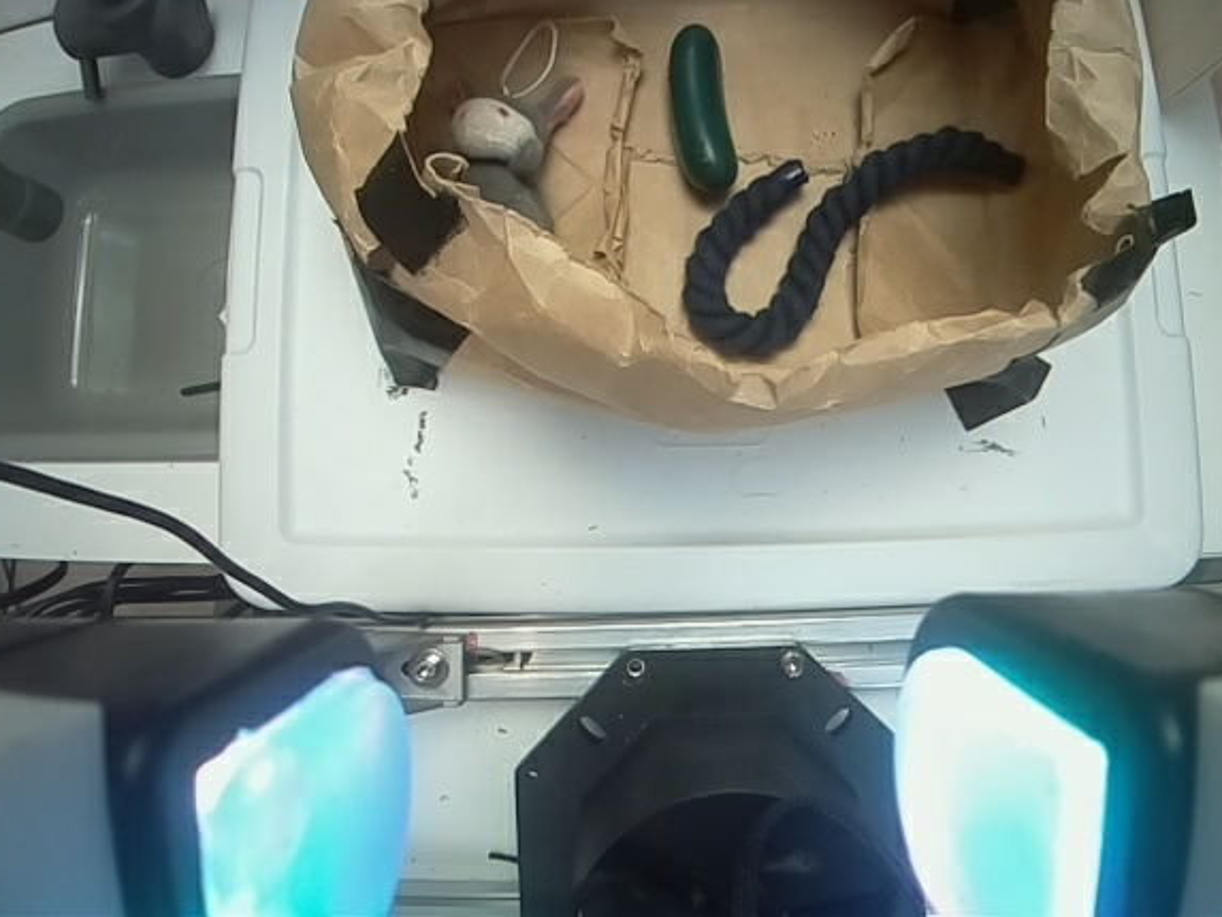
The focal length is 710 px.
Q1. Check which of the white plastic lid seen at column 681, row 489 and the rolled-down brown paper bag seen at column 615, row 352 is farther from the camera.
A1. the white plastic lid

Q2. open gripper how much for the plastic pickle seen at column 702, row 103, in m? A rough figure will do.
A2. 0.02 metres

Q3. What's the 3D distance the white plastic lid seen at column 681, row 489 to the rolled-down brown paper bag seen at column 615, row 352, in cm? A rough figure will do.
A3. 13 centimetres

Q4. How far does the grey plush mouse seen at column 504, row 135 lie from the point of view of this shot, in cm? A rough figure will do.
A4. 26 centimetres

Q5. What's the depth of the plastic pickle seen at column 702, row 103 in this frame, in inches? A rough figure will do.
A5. 11 inches

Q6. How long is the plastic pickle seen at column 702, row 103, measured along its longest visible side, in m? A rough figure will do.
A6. 0.07 metres

